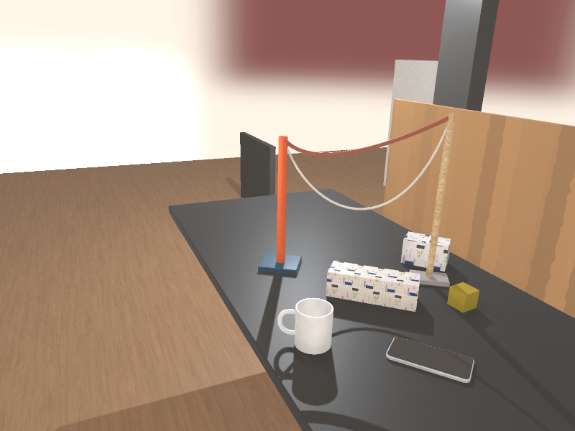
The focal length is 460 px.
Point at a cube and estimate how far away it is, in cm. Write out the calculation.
Location: (463, 297)
Endpoints: (449, 294), (477, 300)
Apparent size = √((477 - 449)² + (300 - 294)²) = 29 px
Actual size ≈ 6.4 cm
Depth = focal length · actual size / apparent size = 460 · 6.4 / 29 = 101.5 cm
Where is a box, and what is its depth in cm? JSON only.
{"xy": [420, 251], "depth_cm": 129.3}
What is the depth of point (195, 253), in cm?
139.6
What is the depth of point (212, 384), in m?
1.77
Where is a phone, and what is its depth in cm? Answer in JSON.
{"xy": [431, 359], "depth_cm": 89.3}
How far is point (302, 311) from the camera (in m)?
0.96
